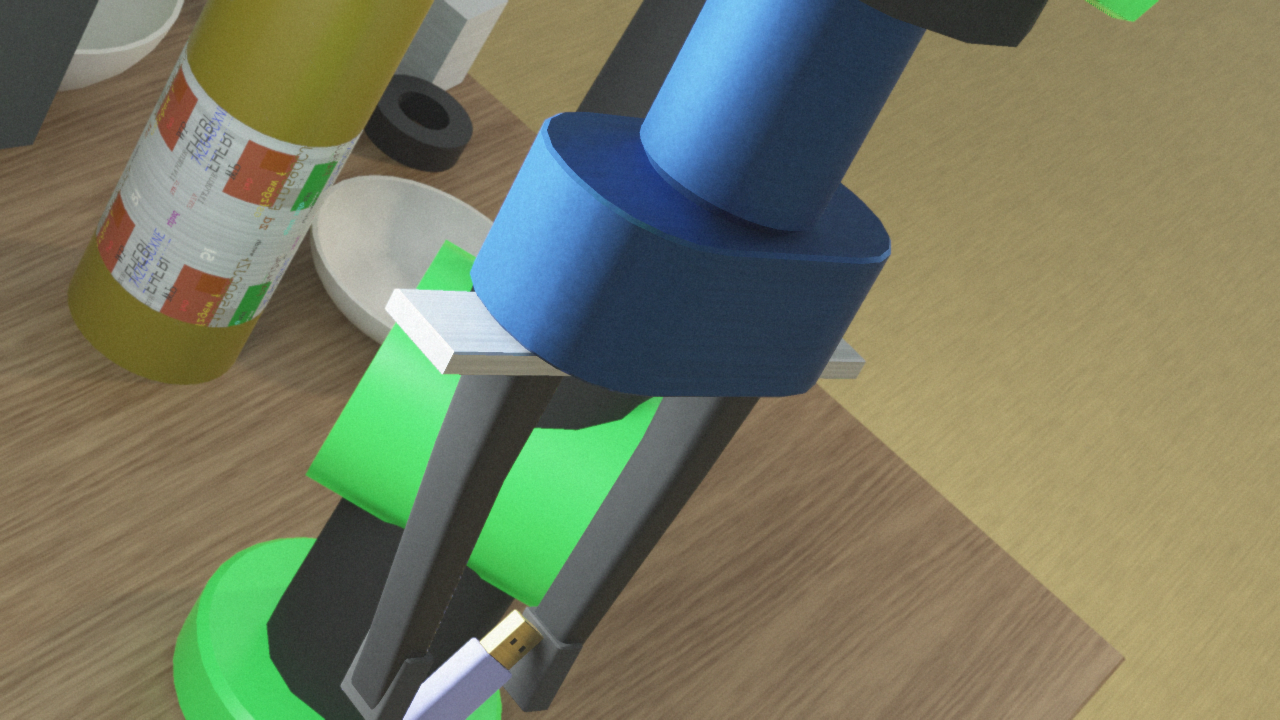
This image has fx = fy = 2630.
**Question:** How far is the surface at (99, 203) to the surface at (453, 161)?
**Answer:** about 9.4 in

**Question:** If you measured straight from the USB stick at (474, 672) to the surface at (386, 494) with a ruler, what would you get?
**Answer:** about 15.1 in

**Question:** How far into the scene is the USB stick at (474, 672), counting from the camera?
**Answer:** about 25.0 in

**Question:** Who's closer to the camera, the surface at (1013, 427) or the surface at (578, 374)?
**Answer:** the surface at (578, 374)

